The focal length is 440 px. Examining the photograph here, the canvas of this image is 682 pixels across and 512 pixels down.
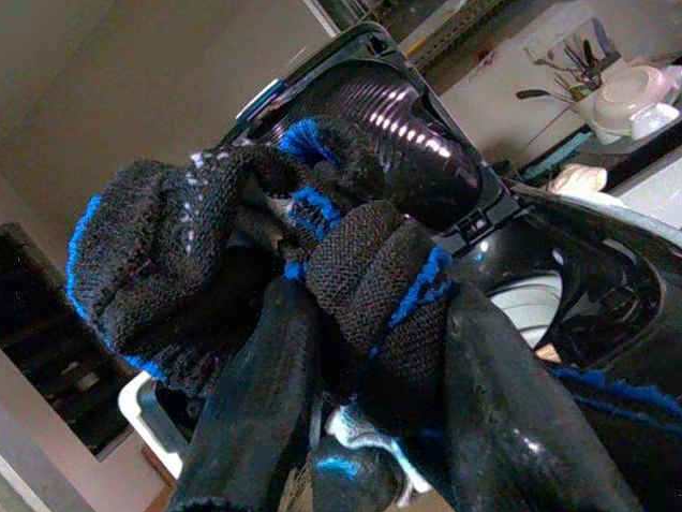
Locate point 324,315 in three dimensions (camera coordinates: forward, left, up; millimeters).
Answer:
(83, 3, -11)

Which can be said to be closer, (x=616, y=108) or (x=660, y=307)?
(x=660, y=307)

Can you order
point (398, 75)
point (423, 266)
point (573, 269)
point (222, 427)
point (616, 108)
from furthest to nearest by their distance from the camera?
point (616, 108), point (398, 75), point (573, 269), point (423, 266), point (222, 427)

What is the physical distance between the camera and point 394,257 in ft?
0.271

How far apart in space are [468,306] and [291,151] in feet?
0.191

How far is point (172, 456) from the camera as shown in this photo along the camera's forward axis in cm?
19.2

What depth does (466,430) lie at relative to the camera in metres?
0.071

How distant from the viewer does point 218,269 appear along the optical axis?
89 mm

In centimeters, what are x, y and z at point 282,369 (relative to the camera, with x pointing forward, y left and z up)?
(6.6, 0.9, -1.7)

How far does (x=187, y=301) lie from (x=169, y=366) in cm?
1.6

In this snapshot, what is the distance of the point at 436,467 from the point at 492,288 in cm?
64.2

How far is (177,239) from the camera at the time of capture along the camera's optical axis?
0.087m

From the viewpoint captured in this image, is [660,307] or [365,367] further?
[660,307]

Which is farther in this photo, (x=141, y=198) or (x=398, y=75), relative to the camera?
(x=398, y=75)

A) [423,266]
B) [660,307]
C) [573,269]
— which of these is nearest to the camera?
[423,266]

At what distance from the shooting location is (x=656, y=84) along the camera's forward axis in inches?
46.14

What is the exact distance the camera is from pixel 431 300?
8.1 cm

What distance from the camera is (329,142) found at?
0.346 ft

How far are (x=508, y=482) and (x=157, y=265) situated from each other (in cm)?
7.2

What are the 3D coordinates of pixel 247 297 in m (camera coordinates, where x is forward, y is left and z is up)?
(0.094, 0.020, -0.009)

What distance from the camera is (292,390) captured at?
0.064 meters

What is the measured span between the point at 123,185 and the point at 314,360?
2.34 inches

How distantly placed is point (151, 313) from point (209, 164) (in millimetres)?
32
